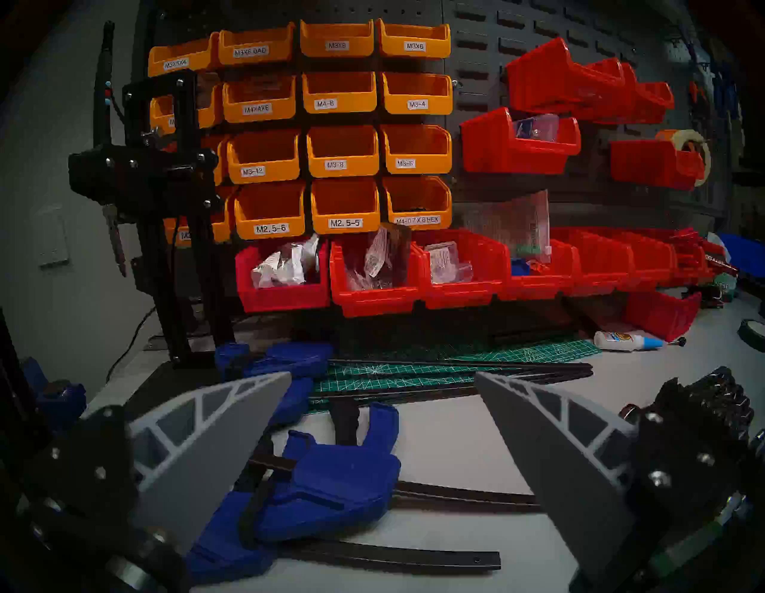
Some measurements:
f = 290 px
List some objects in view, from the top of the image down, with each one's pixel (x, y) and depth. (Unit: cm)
- red plastic bin: [546, 79], 33.4 cm
- red plastic bin: [490, 144], 35.4 cm
- orange plastic bin: [271, 155], 38.0 cm
- orange plastic bin: [350, 205], 41.5 cm
- orange plastic bin: [275, 209], 39.8 cm
- clear plastic bag: [521, 224], 40.3 cm
- red plastic bin: [489, 258], 35.8 cm
- red plastic bin: [655, 260], 39.9 cm
- red plastic bin: [607, 264], 39.6 cm
- clear plastic bag: [290, 265], 35.3 cm
- red plastic bin: [563, 270], 36.1 cm
- red plastic bin: [306, 296], 32.8 cm
- red plastic bin: [402, 299], 33.1 cm
- white glue bottle: [604, 340], 39.3 cm
- green cutting mat: [338, 378], 36.4 cm

